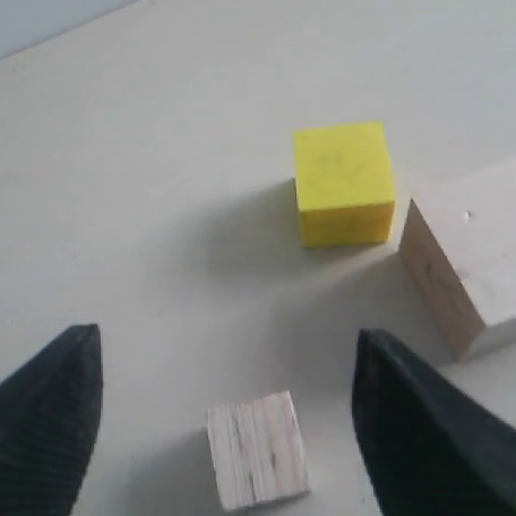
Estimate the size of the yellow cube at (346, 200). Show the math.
Real span ≈ 8.2 cm
Endpoints: (340, 125), (350, 244)
Span in pixels = √((350 − 340)² + (244 − 125)²) = 119 px
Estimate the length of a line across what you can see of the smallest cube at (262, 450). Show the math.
Real span ≈ 4.9 cm
Endpoints: (212, 461), (301, 442)
Span in pixels = √((301 − 212)² + (461 − 442)²) = 91 px
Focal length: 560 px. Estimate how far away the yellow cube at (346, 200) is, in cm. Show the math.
Depth = focal length × real span ÷ span in pixels = 560 × 8.2 ÷ 119 = 38.6 cm
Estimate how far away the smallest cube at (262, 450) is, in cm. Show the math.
Depth = focal length × real span ÷ span in pixels = 560 × 4.9 ÷ 91 = 30.2 cm
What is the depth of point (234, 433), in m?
0.308
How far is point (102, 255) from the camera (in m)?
0.428
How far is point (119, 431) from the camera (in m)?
0.368
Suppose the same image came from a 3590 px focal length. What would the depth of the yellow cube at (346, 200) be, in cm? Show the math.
Depth = focal length × real span ÷ span in pixels = 3590 × 8.2 ÷ 119 = 247.4 cm
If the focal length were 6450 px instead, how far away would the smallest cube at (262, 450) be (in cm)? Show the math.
Depth = focal length × real span ÷ span in pixels = 6450 × 4.9 ÷ 91 = 347.3 cm
